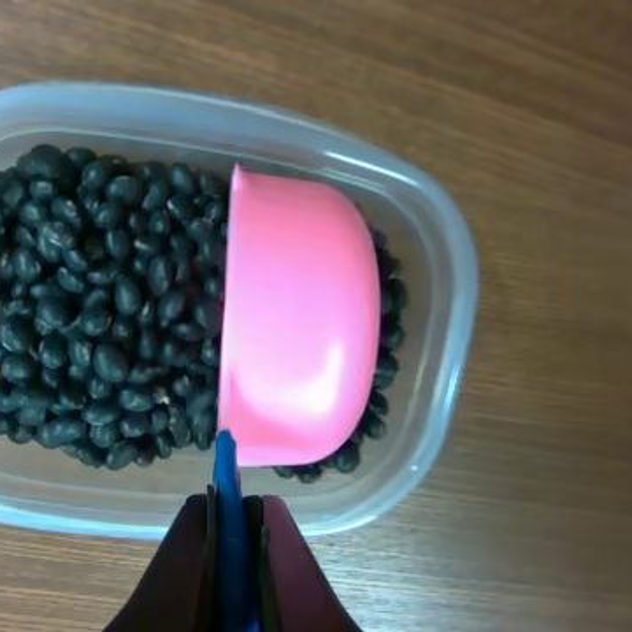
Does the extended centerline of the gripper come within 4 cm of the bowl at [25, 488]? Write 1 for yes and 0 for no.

0

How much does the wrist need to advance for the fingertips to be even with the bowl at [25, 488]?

51 mm.

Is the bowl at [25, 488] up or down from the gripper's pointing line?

Down.

